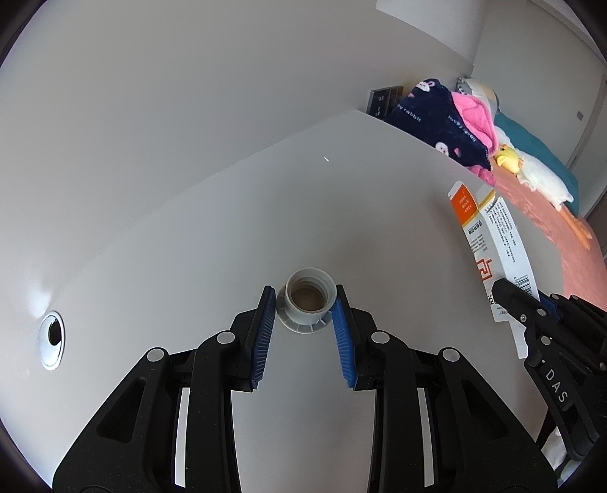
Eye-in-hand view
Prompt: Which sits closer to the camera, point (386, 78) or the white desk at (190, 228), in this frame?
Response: The white desk at (190, 228)

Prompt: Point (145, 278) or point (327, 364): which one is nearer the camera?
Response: Point (327, 364)

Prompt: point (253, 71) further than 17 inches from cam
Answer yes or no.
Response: No

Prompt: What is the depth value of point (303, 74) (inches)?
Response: 9.9 inches

